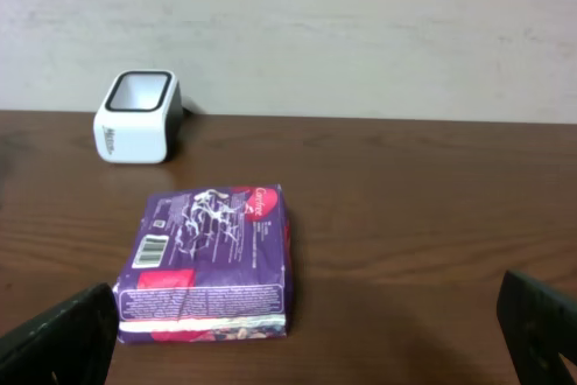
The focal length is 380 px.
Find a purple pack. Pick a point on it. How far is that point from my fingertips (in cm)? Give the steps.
Where the fingertips would meet: at (298, 312), depth ~ 9.5 cm
Purple pack: at (203, 287), depth ~ 24.3 cm
Forward = object depth - fingertip depth = 24.3 - 9.5 = 14.8 cm
Right of the fingertips ~ -6.2 cm
Down from the fingertips ~ 3.9 cm
Total distance = sqrt(forward**2 + right**2 + down**2) = sqrt(14.8**2 + (-6.2)**2 + 3.9**2) = 16.5 cm
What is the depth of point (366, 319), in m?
0.28
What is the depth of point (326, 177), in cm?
45.3
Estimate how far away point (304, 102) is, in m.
0.59
